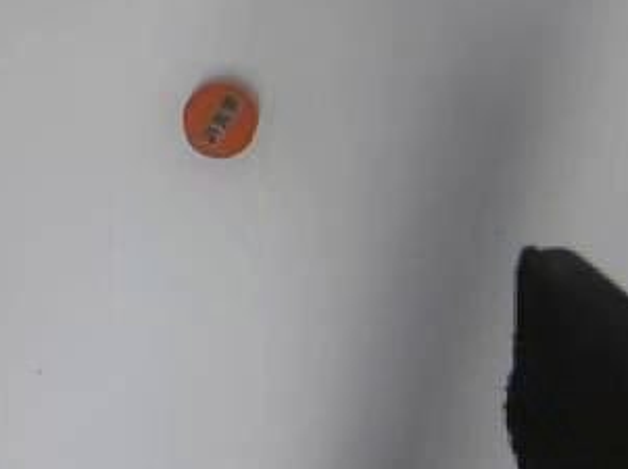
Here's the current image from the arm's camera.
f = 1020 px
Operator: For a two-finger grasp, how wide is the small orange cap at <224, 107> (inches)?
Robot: Approximately 1.1 in.
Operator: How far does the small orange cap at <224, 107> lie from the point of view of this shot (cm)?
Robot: Approximately 38.3 cm.
